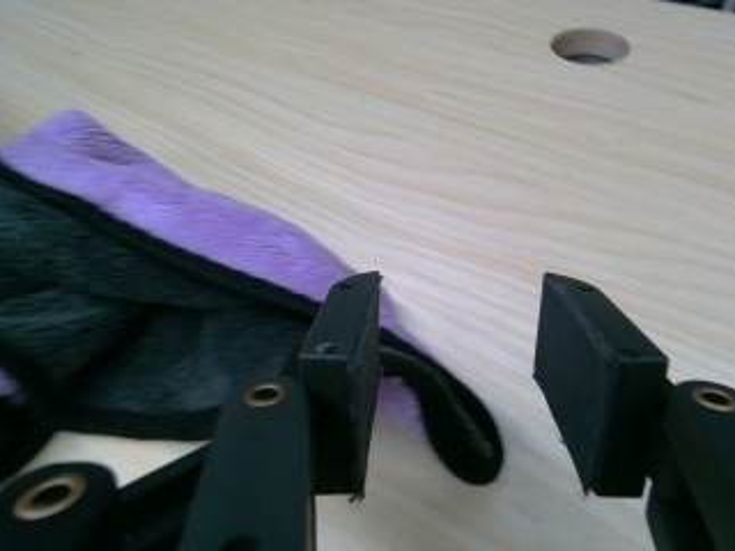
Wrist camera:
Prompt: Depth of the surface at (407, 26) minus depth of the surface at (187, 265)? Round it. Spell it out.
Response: fifteen centimetres

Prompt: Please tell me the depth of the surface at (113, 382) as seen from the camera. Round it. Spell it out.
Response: nineteen centimetres

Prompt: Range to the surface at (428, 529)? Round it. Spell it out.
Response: fifteen centimetres

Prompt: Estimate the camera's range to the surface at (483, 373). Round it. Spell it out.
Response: eighteen centimetres

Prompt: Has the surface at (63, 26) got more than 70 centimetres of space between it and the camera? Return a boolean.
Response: false

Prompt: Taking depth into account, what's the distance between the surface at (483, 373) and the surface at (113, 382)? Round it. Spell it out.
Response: fourteen centimetres

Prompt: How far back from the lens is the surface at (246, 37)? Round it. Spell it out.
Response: thirty-seven centimetres

